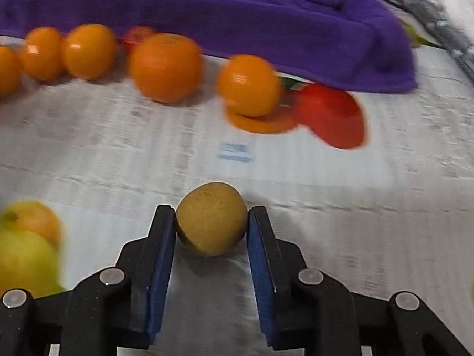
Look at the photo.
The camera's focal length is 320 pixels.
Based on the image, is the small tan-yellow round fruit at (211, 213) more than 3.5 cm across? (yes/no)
no
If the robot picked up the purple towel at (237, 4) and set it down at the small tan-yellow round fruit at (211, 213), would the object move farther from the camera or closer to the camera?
closer
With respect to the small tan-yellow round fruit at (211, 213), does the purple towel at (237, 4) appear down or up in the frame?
up
